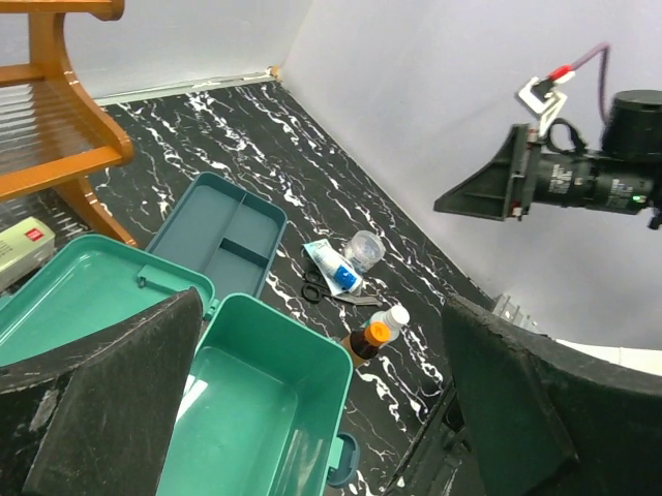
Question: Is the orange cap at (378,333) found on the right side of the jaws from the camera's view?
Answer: yes

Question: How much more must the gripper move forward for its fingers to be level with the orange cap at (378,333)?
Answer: 0.172 m

